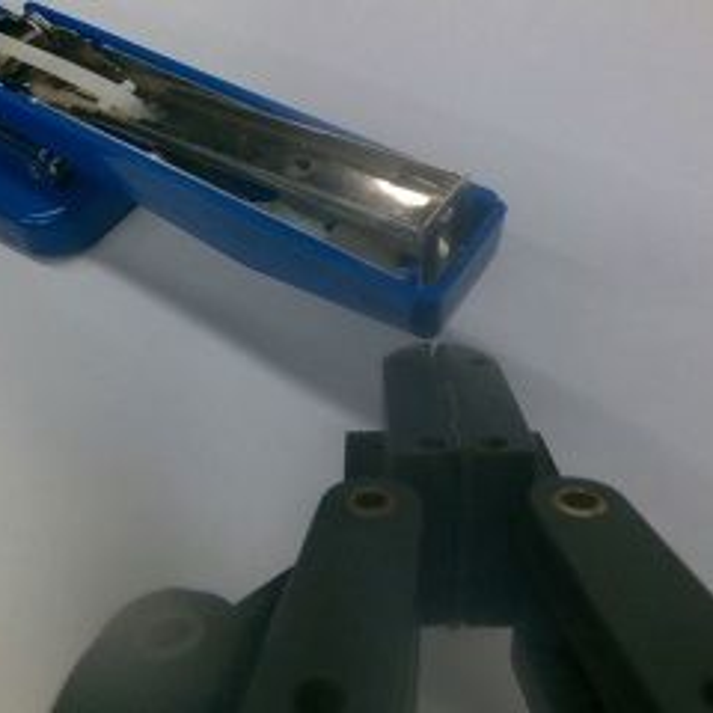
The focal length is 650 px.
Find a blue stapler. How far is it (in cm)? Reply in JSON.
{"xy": [13, 111], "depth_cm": 12.4}
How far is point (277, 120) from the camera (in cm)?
11.1
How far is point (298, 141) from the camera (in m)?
0.11
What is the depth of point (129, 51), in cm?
12.7
